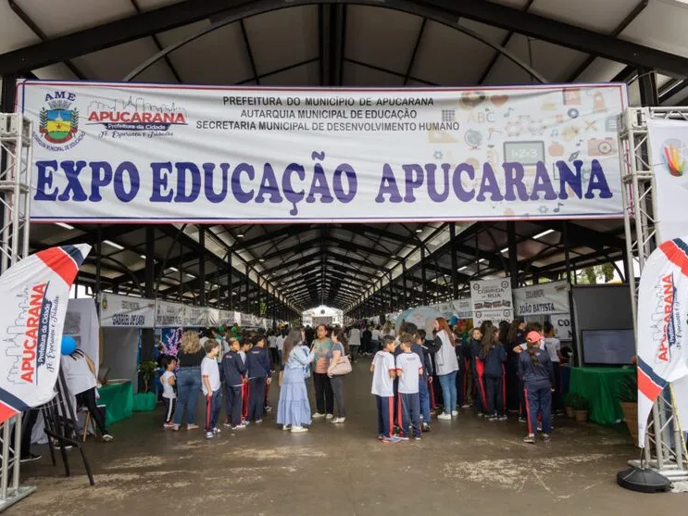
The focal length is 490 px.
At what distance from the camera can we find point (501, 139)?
5.61m

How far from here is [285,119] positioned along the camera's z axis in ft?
18.2

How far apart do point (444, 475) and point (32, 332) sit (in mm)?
4125

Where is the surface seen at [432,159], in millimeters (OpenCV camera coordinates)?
(1001, -1108, 5555)

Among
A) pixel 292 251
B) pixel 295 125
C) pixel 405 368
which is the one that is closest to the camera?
pixel 295 125

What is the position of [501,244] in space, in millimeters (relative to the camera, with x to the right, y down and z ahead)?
(6096, -540, 19119)

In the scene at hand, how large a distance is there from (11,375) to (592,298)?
889 centimetres

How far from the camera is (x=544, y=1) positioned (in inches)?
231

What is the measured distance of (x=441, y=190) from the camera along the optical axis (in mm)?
5478

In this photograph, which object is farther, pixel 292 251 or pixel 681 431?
pixel 292 251

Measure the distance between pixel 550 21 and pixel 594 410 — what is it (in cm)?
561

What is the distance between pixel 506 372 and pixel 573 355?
170 centimetres

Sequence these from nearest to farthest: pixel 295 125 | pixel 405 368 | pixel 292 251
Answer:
pixel 295 125 → pixel 405 368 → pixel 292 251

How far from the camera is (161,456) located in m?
6.06

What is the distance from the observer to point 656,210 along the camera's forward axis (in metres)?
4.98

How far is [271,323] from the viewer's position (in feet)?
115

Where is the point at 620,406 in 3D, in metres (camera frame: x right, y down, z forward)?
(3.68, 1.97, 6.58)

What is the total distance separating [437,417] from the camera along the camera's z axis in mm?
8199

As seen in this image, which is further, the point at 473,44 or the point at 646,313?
the point at 473,44

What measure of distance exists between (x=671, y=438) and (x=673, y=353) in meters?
0.95

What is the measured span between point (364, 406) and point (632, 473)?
219 inches

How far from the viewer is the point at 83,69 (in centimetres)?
703

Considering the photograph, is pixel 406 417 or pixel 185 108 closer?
pixel 185 108
